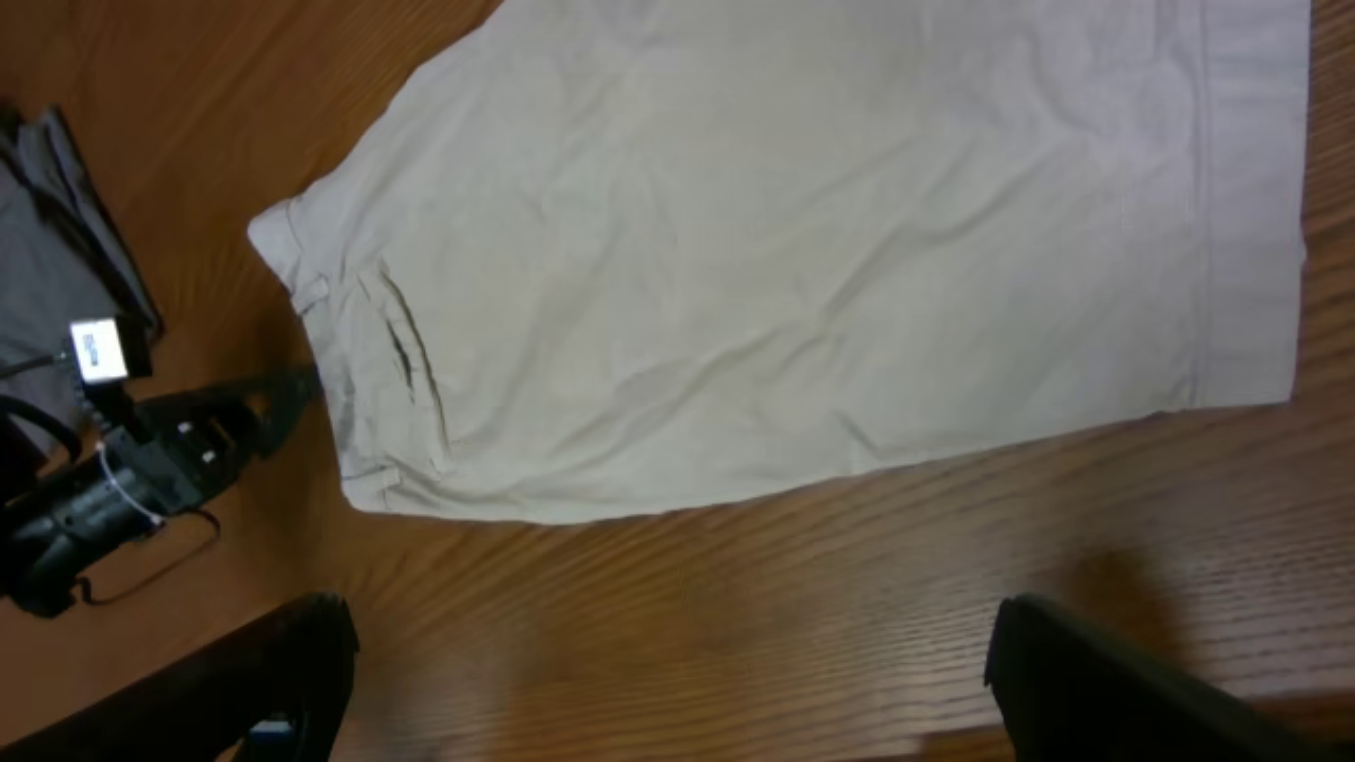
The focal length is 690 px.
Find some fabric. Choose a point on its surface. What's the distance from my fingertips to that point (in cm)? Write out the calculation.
Where the fingertips would meet: at (670, 630), depth ≈ 9.5 cm
Fabric: at (727, 250), depth ≈ 35.3 cm
Ahead = object depth - fingertip depth = 35.3 - 9.5 = 25.8 cm
Right of the fingertips ≈ 2.9 cm
Down from the fingertips ≈ -10.0 cm
Straight-line distance = √(ahead² + right² + down²) = √(25.8² + 2.9² + (-10.0)²) = 27.8 cm
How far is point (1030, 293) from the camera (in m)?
0.295
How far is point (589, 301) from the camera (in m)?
0.396
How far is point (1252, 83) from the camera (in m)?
0.249
